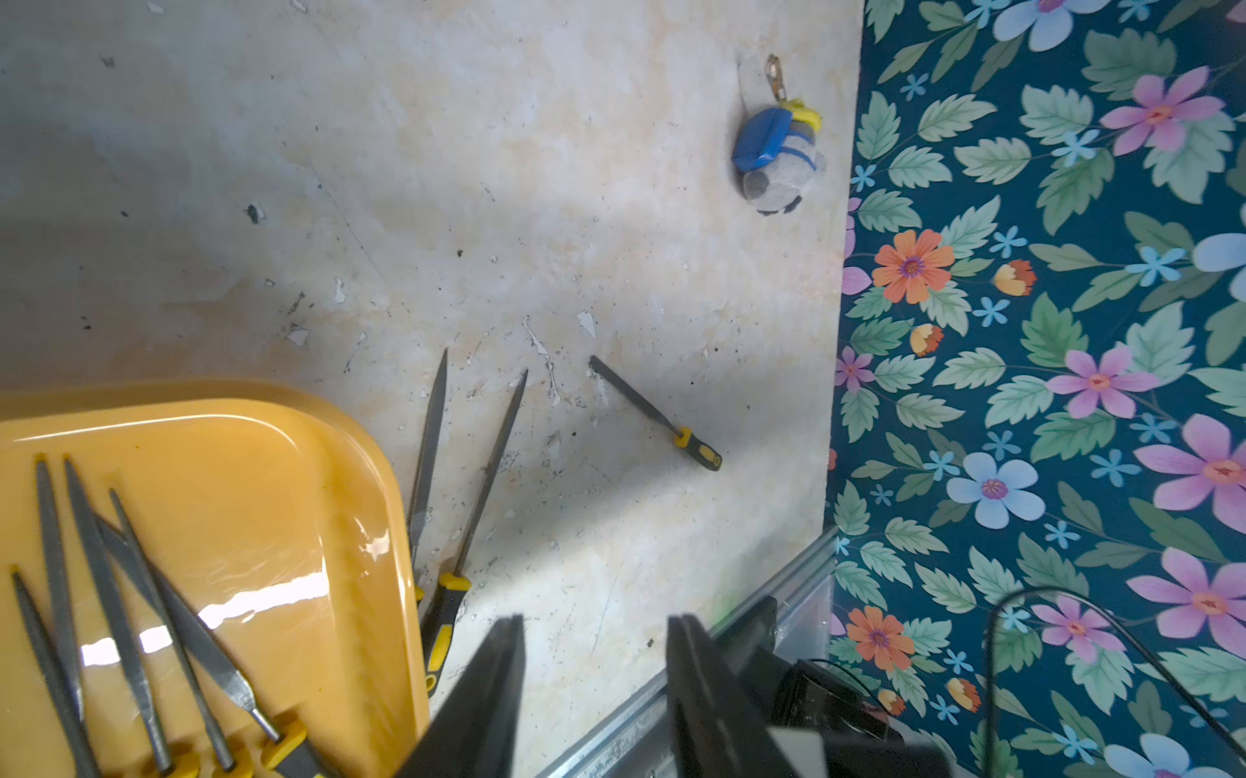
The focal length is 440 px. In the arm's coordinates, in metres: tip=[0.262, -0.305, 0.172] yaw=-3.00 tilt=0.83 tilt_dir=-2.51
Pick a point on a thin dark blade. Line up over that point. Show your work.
Thin dark blade: pixel (516, 398)
Spot straight below the gripper: (607, 636)
Gap right in the image ≈ 0.079 m, after correcting for the viewing angle (in raw pixels, the point is left of the landing spot)
Gap up in the image ≈ 0.027 m
Image right, in the arm's axes = (cos(yaw), sin(yaw)) = (cos(-3.00), sin(-3.00)) = (-0.990, -0.141)
Image up, in the arm's axes = (-sin(yaw), cos(yaw)) = (0.141, -0.990)
Move = gap right × image right + gap up × image up = 0.079 × (-0.990, -0.141) + 0.027 × (0.141, -0.990) = (-0.074, -0.038) m
New position = tip + move = (0.262, -0.305) + (-0.074, -0.038) = (0.188, -0.343) m
Distance to move = √((-0.074)² + (-0.038)²) = 0.083 m
Already lined up (within 0.02 m)? 0.083 ≥ 0.02, so no
